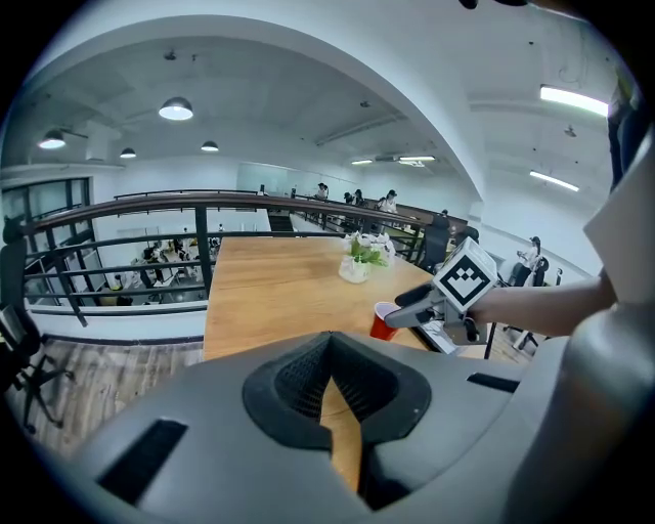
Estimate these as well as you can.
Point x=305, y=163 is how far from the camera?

5.49 m

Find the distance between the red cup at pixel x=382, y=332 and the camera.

0.30 m

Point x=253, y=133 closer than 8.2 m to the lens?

yes

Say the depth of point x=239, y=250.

0.63 m

